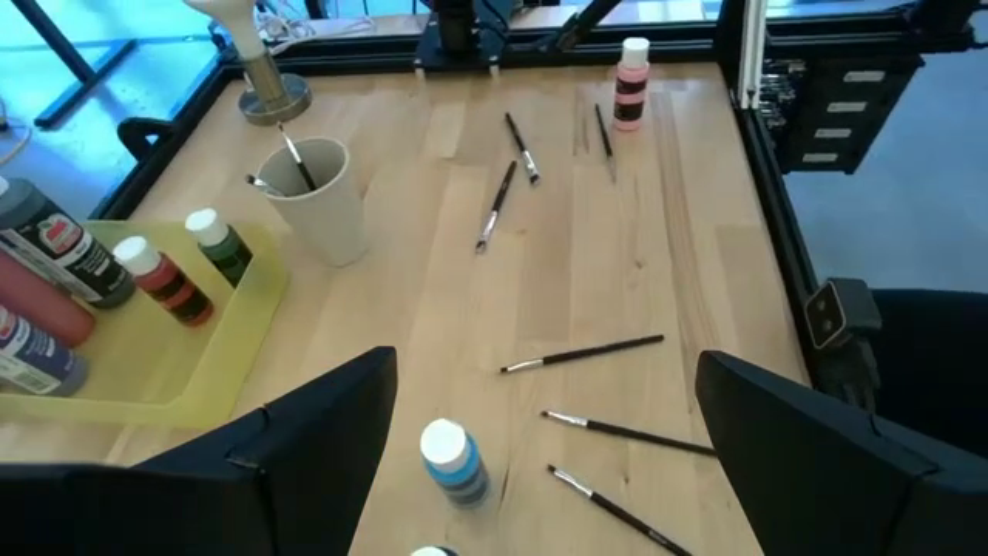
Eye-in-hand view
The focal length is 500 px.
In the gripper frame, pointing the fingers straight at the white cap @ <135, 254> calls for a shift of 31.2cm to the left and 6.2cm down.
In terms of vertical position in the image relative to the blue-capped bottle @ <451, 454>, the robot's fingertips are further up.
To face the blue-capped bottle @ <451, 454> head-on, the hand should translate 3.8cm to the left and 13.4cm down.
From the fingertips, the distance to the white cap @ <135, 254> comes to 43.3cm.
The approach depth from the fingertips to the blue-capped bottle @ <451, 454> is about 13.8cm.
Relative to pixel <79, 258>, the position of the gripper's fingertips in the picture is lower.
